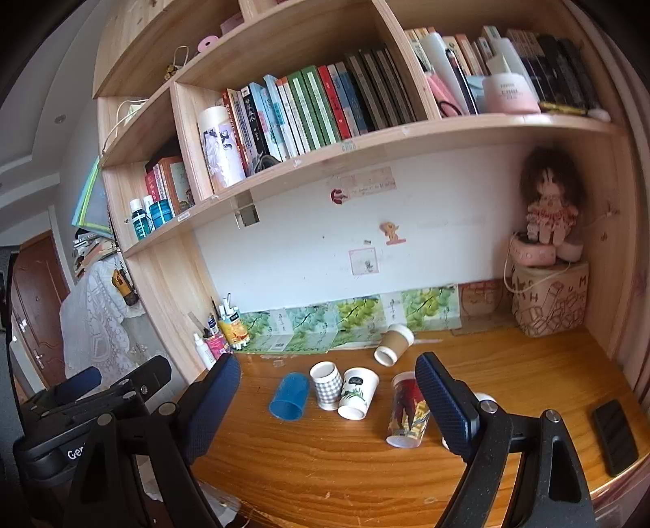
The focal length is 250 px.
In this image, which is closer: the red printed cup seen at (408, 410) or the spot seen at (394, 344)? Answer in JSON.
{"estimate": "red printed cup"}
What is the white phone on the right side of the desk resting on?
The phone on the right side of the desk is black, not white, and it rests on the wooden desktop.
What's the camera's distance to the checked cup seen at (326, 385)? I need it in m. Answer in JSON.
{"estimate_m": 0.449}
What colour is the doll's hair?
Black
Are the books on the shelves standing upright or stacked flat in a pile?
Most of the books are standing upright.
